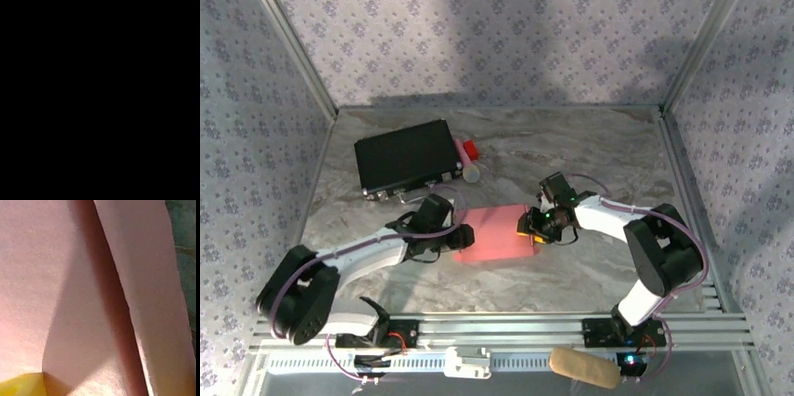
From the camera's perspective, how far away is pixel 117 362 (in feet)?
0.292

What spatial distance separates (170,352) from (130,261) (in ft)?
0.089

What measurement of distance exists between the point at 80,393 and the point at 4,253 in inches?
1.69

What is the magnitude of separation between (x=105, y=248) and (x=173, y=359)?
0.034 metres

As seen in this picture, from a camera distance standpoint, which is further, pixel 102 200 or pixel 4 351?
pixel 4 351

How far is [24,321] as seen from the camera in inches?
4.03

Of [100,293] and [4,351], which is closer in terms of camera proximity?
[100,293]

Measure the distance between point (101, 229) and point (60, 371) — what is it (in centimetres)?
4.5

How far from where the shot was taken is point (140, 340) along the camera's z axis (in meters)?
0.084

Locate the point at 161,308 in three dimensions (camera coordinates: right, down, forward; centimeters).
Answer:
(1.5, 0.2, 8.7)

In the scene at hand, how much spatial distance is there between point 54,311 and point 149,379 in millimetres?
28

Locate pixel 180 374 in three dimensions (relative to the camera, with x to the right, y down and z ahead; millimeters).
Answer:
(21, 19, 95)

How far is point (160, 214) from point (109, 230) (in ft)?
0.048

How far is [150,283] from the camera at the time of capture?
8.3cm

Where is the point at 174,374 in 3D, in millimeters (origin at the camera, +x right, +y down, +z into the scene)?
(19, 19, 93)

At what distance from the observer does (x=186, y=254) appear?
0.291 feet

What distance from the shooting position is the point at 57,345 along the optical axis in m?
0.099

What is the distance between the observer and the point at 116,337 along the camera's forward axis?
8.6 centimetres

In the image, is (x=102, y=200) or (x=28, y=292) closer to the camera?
(x=102, y=200)

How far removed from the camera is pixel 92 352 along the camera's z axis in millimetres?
92

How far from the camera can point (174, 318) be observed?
0.091 m
